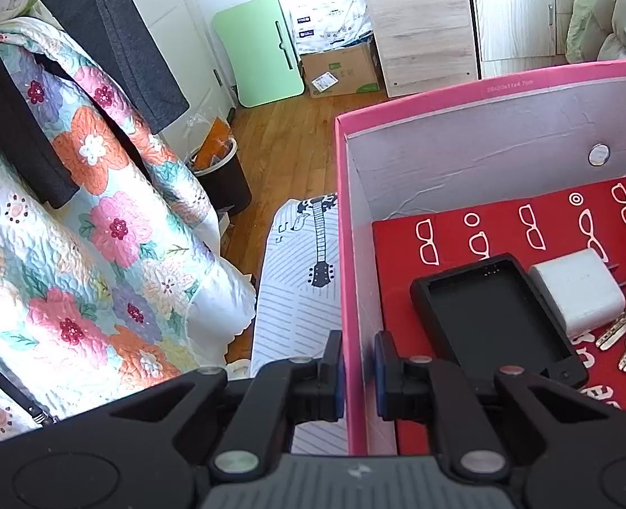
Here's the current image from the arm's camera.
Identify the one closer to the camera: point x=219, y=207 or point x=354, y=233. Format: JSON
=> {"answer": "point x=354, y=233"}
Quick one: depth of point x=354, y=251 (millimeters)? No need to be exact. Format: JSON
=> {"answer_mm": 177}
please estimate depth for point x=324, y=413
In millimeters, please. No need to be exact. Format: JSON
=> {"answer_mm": 99}
